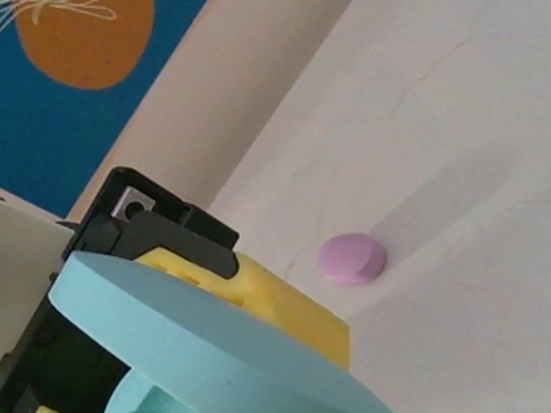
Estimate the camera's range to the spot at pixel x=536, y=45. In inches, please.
Approximately 20.7in.
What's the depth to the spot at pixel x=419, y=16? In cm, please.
It's roughly 64.8cm from the lens.
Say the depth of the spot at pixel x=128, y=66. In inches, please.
28.0in, roughly.
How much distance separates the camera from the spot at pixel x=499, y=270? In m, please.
The spot at pixel x=499, y=270 sits about 0.451m away.
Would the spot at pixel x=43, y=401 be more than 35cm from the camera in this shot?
No
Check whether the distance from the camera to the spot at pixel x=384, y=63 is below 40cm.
No
